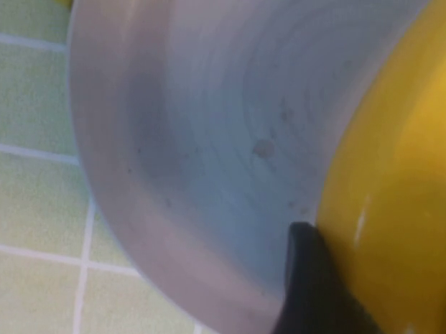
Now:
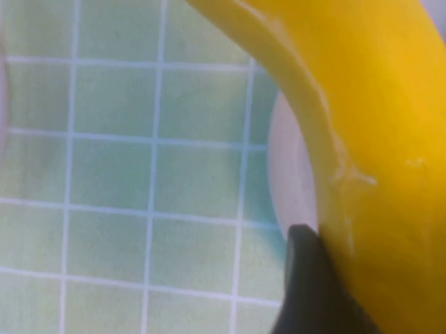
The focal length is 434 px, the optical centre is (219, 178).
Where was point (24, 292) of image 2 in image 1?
out of view
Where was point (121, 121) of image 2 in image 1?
out of view
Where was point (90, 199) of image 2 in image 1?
out of view
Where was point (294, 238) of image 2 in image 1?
on the gripper
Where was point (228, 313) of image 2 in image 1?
[74, 282]
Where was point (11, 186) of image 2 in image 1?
out of view
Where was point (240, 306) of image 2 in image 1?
[91, 273]
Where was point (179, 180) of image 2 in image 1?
[15, 97]
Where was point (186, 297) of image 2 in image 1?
[19, 259]
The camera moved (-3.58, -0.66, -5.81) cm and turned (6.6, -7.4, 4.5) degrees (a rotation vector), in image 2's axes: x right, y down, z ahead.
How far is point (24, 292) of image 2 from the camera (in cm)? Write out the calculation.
Match in image 1: out of view, so can't triangulate
Depth: about 25.5 cm
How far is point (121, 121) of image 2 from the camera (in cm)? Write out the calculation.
Match in image 1: out of view, so can't triangulate
Depth: about 24.4 cm
